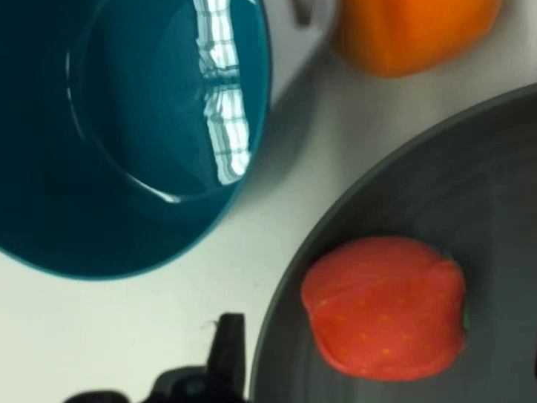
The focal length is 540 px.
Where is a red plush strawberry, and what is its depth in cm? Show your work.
Position in the image: (386, 309)
Edges: (305, 309), (463, 309)
Size in pixels = 463 − 305 = 158 px
True size ≈ 4.9 cm
Distance from the camera = focal length × true size / size in pixels = 540 × 4.9 / 158 = 16.7 cm
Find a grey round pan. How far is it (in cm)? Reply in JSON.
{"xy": [498, 386], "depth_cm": 21.4}
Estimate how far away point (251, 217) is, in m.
0.229
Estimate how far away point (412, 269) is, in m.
0.168
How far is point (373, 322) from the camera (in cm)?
16.6
